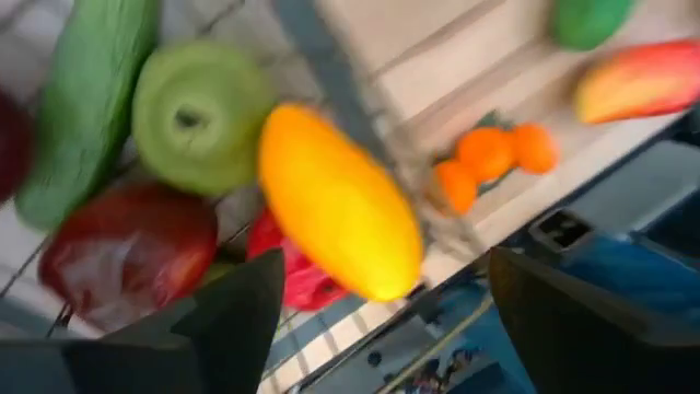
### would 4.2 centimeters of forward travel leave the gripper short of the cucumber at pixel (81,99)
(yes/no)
Yes

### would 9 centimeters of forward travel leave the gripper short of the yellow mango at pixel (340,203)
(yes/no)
No

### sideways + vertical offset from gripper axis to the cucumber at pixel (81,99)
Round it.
Left by 14 centimeters, up by 4 centimeters

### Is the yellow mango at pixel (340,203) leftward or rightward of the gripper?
Left

